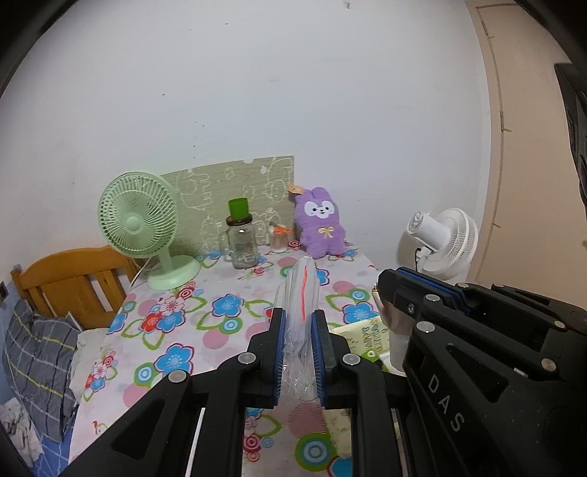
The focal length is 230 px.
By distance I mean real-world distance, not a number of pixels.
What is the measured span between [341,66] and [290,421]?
2.956 feet

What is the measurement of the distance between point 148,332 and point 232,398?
0.47m

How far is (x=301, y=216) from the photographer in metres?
0.65

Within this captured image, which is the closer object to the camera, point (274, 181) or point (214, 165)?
point (214, 165)

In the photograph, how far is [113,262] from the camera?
0.59 meters

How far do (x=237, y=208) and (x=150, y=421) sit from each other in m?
0.55

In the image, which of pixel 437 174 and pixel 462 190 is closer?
pixel 437 174

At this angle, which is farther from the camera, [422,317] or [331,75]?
[331,75]

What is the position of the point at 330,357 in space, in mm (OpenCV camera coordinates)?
(13, 38, 79)

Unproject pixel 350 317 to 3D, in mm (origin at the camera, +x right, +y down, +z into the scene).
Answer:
(107, 121, 427)

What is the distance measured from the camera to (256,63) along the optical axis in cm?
48.0

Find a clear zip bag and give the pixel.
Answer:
(301, 305)

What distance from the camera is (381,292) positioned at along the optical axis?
129 millimetres

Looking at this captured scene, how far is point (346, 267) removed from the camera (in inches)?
23.38

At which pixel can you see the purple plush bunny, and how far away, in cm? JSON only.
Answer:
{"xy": [321, 228], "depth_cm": 63.1}

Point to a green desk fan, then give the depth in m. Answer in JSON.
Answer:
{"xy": [141, 224], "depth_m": 0.408}

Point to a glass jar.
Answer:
(241, 246)

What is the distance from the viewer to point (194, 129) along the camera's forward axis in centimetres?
53.4

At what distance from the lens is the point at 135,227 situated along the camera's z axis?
0.40 metres

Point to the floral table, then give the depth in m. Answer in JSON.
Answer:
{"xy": [219, 312], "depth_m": 0.459}

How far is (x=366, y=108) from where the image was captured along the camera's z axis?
0.61 m
